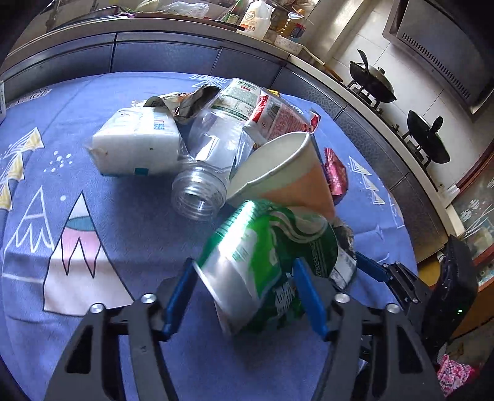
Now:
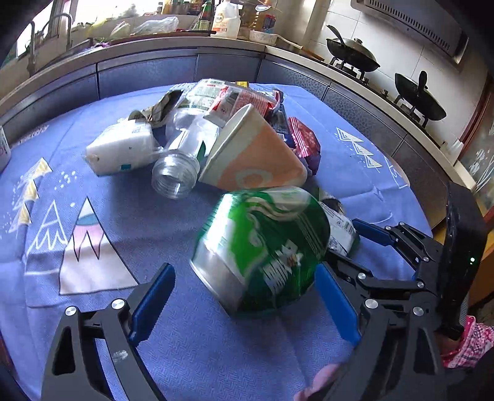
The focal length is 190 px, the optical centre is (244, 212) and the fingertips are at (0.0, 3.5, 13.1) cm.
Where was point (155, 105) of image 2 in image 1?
[181, 96]
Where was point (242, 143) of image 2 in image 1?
[290, 176]
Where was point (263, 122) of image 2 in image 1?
[315, 158]
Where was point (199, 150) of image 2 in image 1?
[231, 167]
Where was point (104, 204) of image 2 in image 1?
[102, 206]
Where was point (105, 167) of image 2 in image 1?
[114, 166]
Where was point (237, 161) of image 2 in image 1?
[278, 193]
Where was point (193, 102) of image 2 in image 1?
[228, 105]
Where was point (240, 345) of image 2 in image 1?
[236, 367]
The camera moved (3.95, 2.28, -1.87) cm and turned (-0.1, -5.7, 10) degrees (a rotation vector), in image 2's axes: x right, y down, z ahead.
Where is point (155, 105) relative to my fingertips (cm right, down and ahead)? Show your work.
Match in image 1: (181, 96)
Lens distortion: too large to triangulate
Depth ≈ 16.2 cm
Right of the camera ≈ -9.4 cm
Down from the camera ≈ -11.4 cm
Offset = (right, down, depth) - fingertips = (-9.4, -11.4, 16.2) - (0.0, 3.5, 13.1) = (-9.4, -14.9, 3.1) cm
Between the fingers? no
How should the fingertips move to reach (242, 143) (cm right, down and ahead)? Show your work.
Match in image 1: (290, 176)
Lens distortion: small
Without the rotation = (290, 176) rotated by (0.1, 5.7, -10) degrees = (303, 165)
Parallax in x = 303 - 242 = 61 px
Pixels from centre = 303 - 244 = 59 px
Depth = (focal length × move right - pixels from centre × move ahead) / parallax = (190 × 3.95 - 59 × (-1.87)) / 61 = (750.5 - (-110.33)) / 61 = 860.83 / 61 = 14.1 cm
Right of the camera ≈ -0.1 cm
Down from the camera ≈ -5.4 cm
Offset = (right, down, depth) - fingertips = (-0.1, -5.4, 14.1) - (0.0, 3.5, 13.1) = (-0.1, -8.9, 1.0) cm
Between the fingers? no
